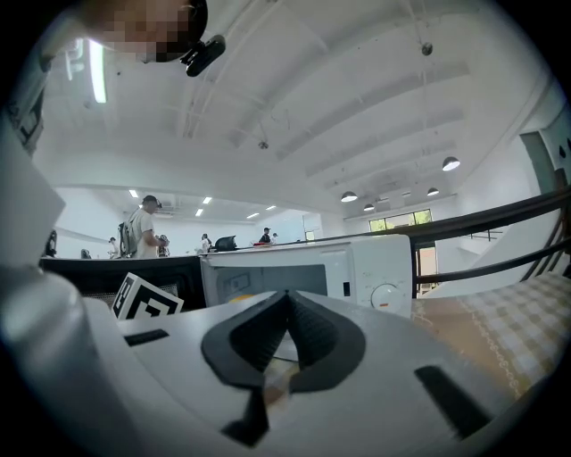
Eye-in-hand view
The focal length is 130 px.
Prompt: From where the camera is, is point (322, 106) the more distant one compared to point (269, 132)?
Response: no

Prompt: Find the depth of point (211, 128). Tell me briefly.
Response: Around 7.8 ft.

Prompt: Quick sanity check: point (232, 124) more than 5 ft out from the camera?
Response: yes

